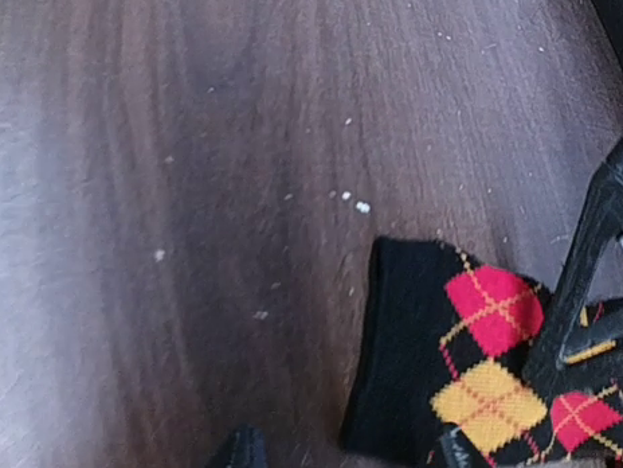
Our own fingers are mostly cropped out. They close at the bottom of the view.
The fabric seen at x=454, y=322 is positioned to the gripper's right.
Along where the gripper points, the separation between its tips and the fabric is 2.4 inches.
